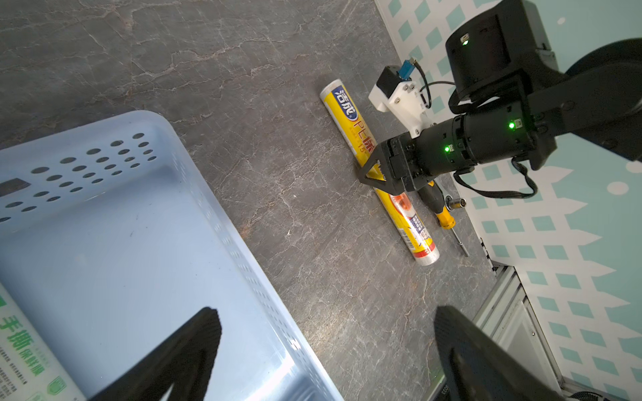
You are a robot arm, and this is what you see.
If I widen the canvas only on the side where the yellow-handled screwdriver located at (440, 211) lies relative to the gripper, do I extend the right or left edge? Right
If you slide a card upward over the picture from the bottom, which of the yellow-handled screwdriver located at (440, 211) or the lone yellow roll located at (347, 114) disappears sooner? The yellow-handled screwdriver
Suppose the yellow-handled screwdriver located at (440, 211) and a cup placed at the exact middle of the image trade positions. Which way does the cup travel, left or right? Right
